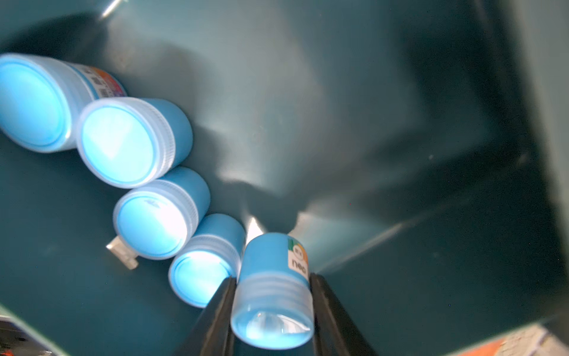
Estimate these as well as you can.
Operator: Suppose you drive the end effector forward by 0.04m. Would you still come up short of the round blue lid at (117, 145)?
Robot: No.
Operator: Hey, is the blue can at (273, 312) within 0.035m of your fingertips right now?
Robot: Yes.
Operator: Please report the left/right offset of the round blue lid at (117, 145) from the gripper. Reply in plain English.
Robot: It comes to 0.073m to the left.
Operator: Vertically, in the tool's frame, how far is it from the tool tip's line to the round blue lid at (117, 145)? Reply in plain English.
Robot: Just 0.058m up.
